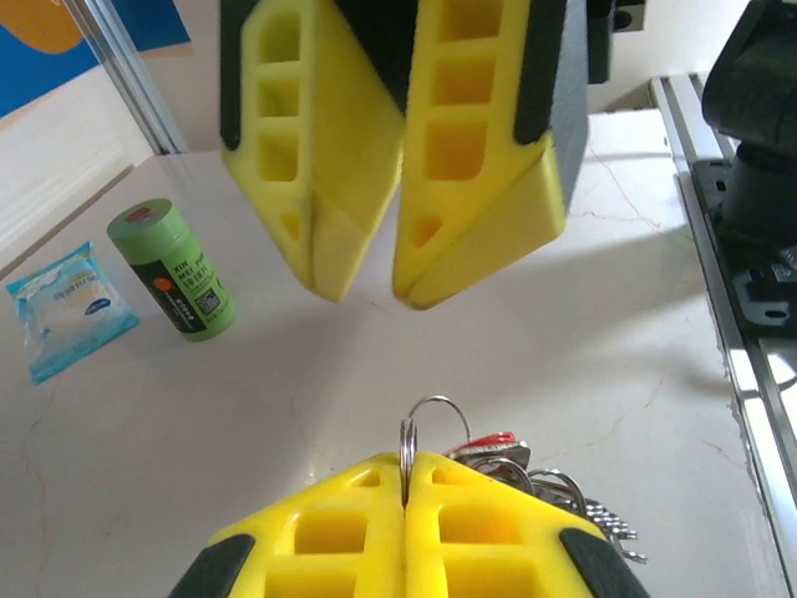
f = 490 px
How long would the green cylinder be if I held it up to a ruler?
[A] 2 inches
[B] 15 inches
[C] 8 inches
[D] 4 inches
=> D
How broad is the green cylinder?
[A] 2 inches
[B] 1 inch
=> A
